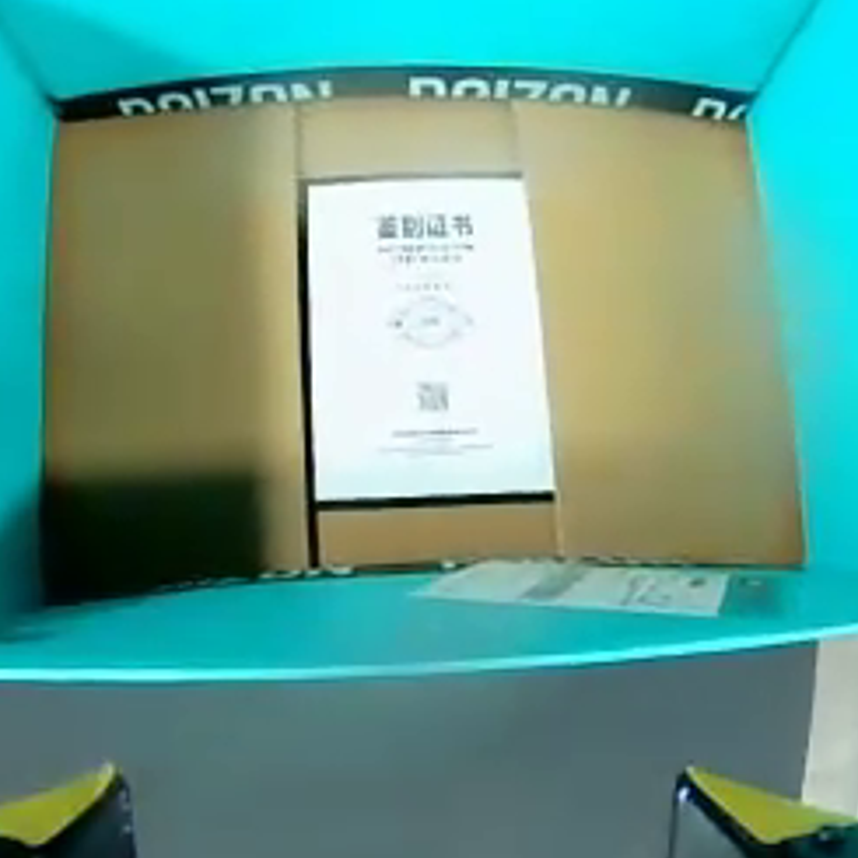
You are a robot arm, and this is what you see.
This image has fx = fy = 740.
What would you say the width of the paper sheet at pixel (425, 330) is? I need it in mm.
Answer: 113 mm
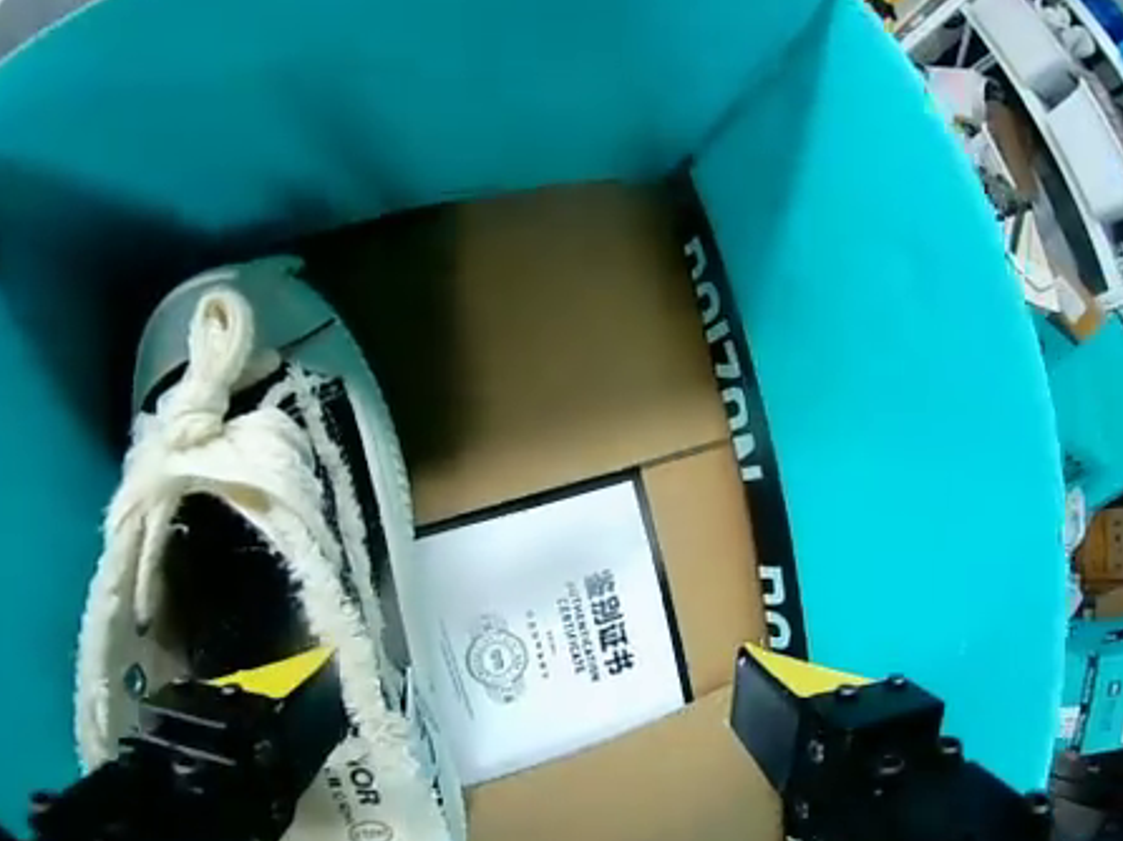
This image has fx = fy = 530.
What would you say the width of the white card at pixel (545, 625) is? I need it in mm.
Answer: 102 mm
